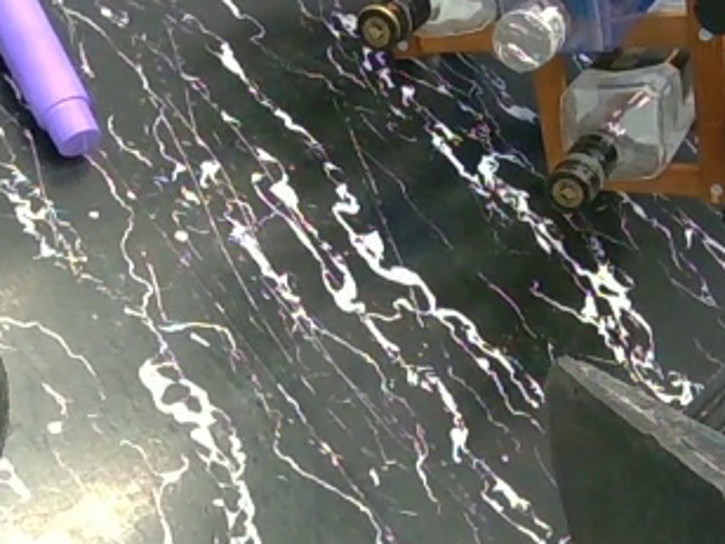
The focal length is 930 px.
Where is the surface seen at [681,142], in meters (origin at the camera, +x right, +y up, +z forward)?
(0.210, 0.086, 0.627)

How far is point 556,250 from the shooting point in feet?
2.122

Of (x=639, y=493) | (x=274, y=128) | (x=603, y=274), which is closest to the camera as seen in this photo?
(x=639, y=493)

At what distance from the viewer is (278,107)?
0.599 metres

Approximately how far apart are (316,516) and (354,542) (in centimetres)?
2.2

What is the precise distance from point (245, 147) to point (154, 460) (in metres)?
0.217

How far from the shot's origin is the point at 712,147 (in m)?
0.597

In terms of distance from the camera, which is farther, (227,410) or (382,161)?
(382,161)

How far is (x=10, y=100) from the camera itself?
500 mm

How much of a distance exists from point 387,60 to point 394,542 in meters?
0.365

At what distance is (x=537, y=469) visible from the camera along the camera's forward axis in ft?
1.739

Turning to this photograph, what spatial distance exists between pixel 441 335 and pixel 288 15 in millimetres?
264

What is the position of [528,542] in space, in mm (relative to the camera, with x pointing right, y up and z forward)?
(88, -144, 500)

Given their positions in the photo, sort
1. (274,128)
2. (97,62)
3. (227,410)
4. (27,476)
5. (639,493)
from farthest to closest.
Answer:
(274,128) → (97,62) → (227,410) → (27,476) → (639,493)

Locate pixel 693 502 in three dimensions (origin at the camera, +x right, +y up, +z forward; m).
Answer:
(0.035, -0.024, 0.101)

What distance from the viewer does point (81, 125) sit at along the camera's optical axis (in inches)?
19.00

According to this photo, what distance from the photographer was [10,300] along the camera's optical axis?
1.423 feet

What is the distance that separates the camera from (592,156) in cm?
56.3

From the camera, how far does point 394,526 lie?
0.466 metres

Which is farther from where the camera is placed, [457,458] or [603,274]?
[603,274]

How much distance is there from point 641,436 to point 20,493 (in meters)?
0.336

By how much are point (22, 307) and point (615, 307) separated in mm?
395

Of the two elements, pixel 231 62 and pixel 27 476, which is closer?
pixel 27 476
